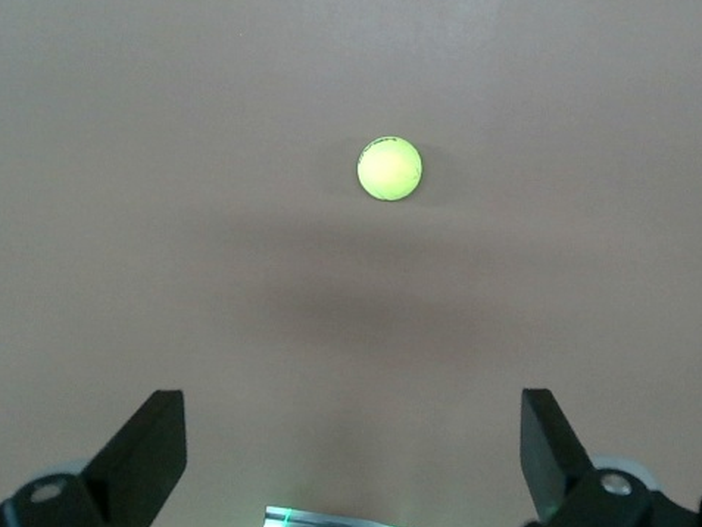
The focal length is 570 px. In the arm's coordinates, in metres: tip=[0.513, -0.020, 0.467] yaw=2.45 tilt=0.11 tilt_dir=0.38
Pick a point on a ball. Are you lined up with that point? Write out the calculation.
Ball: pixel (389, 168)
Spot straight below the gripper: (403, 167)
Offset right in the image ≈ -0.015 m
Offset up in the image ≈ -0.001 m
Image right, in the arm's axes = (cos(yaw), sin(yaw)) = (cos(2.45), sin(2.45)) = (-0.770, 0.638)
Image up, in the arm's axes = (-sin(yaw), cos(yaw)) = (-0.638, -0.770)
Move = offset right * image right + offset up * image up = -0.015 * (-0.770, 0.638) + (-0.001) * (-0.638, -0.770) = (0.012, -0.009) m
Target = tip + move = (0.513, -0.020) + (0.012, -0.009) = (0.525, -0.029) m
Length of the move = sqrt(0.012^2 + (-0.009)^2) = 0.015 m
Lined up (within 0.02 m)? 0.015 < 0.02, so yes
